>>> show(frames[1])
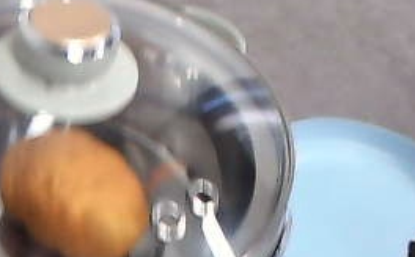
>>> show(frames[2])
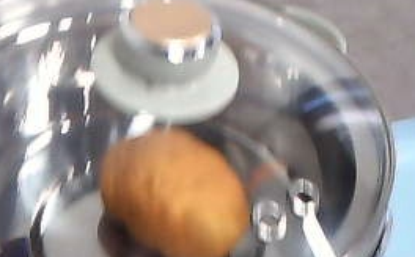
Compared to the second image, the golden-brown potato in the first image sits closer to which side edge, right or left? Left.
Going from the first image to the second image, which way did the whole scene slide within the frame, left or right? Right.
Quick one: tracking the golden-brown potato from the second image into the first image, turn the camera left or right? Left.
